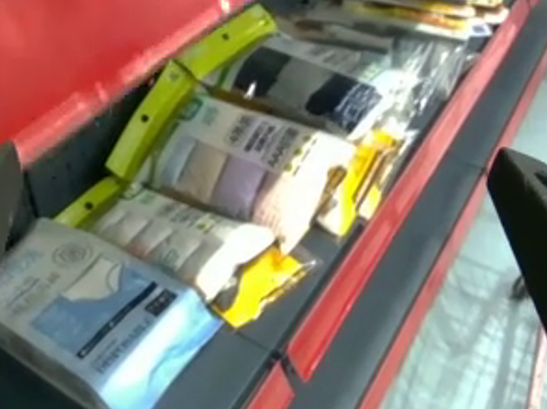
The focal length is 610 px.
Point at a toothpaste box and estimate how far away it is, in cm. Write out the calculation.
Pixel: (99, 322)
Opposite edges: (49, 382), (134, 258)
Size in pixels = √((134 − 49)² + (382 − 258)²) = 150 px
Physical size ≈ 12.5 cm
Distance = focal length × physical size / size in pixels = 610 × 12.5 / 150 = 50.8 cm
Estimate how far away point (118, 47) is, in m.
0.155
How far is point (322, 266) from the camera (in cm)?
60.1
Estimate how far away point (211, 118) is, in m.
0.663
